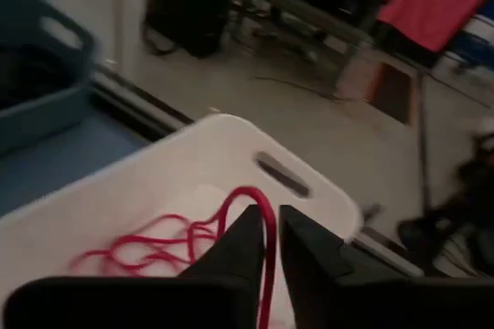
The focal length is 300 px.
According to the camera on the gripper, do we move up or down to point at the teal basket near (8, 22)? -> up
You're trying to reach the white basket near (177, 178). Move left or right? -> left
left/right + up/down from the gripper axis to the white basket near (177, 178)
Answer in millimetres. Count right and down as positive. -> (-67, 42)
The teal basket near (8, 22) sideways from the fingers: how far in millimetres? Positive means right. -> -239
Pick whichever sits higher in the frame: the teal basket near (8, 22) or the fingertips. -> the teal basket near (8, 22)
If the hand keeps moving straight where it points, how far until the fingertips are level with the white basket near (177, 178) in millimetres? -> 135
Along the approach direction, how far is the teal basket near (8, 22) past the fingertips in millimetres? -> 220
